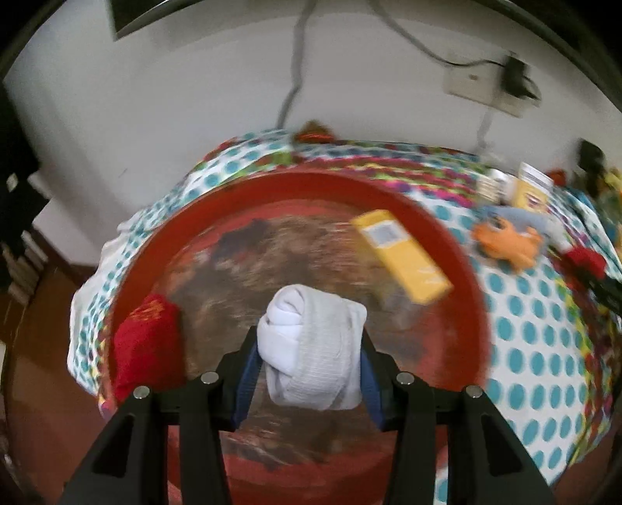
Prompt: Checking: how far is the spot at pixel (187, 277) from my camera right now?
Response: 226 mm

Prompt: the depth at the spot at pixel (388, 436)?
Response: 130 mm

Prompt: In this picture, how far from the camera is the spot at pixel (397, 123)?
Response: 338 mm

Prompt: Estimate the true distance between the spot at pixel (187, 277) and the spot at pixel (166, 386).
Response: 119 mm

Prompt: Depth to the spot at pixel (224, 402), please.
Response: 66 mm

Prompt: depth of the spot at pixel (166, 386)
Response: 139 mm

